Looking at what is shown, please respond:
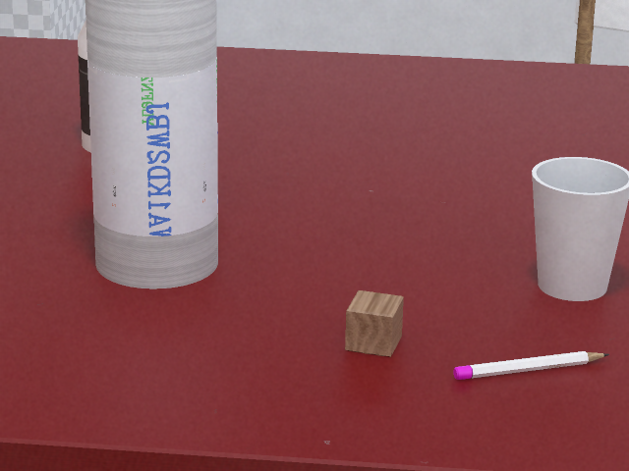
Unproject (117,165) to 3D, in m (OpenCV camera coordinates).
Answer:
(-0.134, -0.048, 1.133)

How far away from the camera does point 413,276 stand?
1.191 m

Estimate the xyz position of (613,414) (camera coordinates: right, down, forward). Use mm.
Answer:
(182, 109, 1017)

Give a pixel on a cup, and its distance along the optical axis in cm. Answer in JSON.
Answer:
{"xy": [578, 224], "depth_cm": 112.7}

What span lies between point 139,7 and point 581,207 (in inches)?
12.67

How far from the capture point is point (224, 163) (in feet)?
4.534

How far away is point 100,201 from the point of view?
3.798 ft

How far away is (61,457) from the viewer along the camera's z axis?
0.980 m

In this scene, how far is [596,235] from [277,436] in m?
0.283

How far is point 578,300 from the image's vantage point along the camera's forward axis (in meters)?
1.158

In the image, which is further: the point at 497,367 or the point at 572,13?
the point at 572,13

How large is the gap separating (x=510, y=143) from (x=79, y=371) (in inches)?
20.53

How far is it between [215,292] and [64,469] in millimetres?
217

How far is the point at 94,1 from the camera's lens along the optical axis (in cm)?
109.7

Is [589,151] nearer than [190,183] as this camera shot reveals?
No

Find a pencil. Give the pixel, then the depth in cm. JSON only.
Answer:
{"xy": [526, 364], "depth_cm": 106.1}

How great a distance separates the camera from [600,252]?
3.745 ft

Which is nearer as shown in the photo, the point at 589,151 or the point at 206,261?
the point at 206,261

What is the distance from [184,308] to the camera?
1138 millimetres
